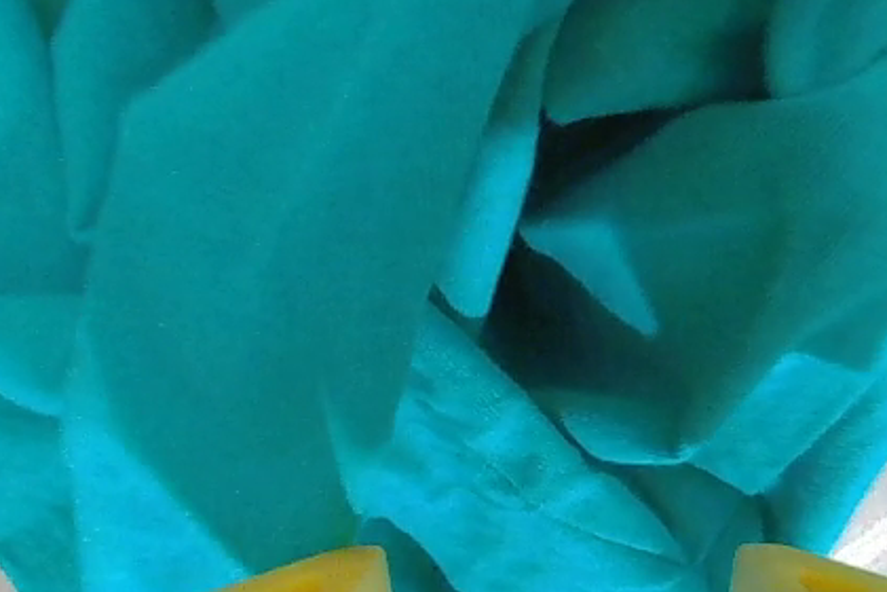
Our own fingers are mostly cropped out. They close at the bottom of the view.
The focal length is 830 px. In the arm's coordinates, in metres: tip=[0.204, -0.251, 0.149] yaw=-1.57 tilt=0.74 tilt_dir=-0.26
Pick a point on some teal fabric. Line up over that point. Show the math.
Teal fabric: at (262, 178)
Spot straight below the gripper: (516, 567)
Offset right in the picture ≈ -0.035 m
Offset up in the picture ≈ 0.047 m
Picture right, in the arm's axes = (cos(yaw), sin(yaw)) = (cos(-1.57), sin(-1.57)) = (0.001, -1.000)
Picture up, in the arm's axes = (-sin(yaw), cos(yaw)) = (1.000, 0.001)
Move = offset right × picture right + offset up × picture up = -0.035 × (0.001, -1.000) + 0.047 × (1.000, 0.001) = (0.047, 0.035) m
Target = tip + move = (0.204, -0.251) + (0.047, 0.035) = (0.251, -0.216) m
Length of the move = √(0.047² + 0.035²) = 0.059 m
Lined up before moving (within 0.02 m)? 0.059 ≥ 0.02, so no
